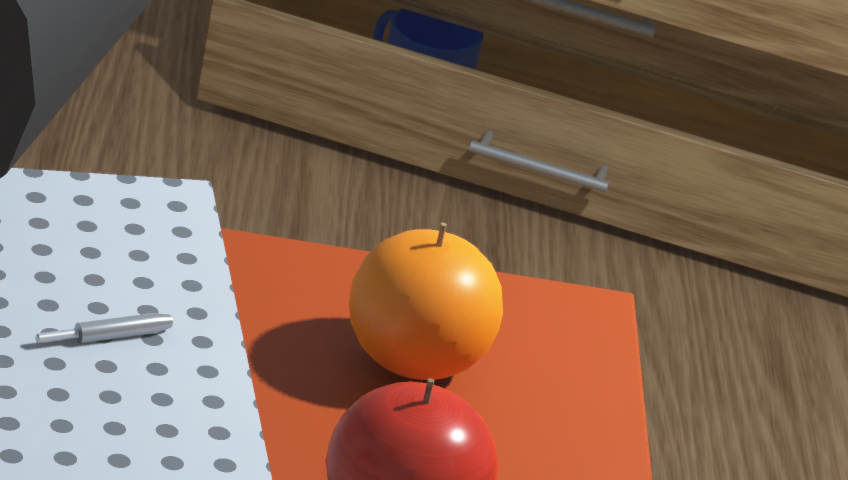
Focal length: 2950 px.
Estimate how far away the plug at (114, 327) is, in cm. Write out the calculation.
Physical span ≈ 5.8 cm
Endpoints: (35, 338), (172, 320)
Span in pixels = √((172 - 35)² + (338 - 320)²) = 138 px
Distance from the camera = focal length · physical span / span in pixels = 2950 · 5.8 / 138 = 124.0 cm
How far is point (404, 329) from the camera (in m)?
1.18
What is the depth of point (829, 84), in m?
2.67
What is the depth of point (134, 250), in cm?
125.6
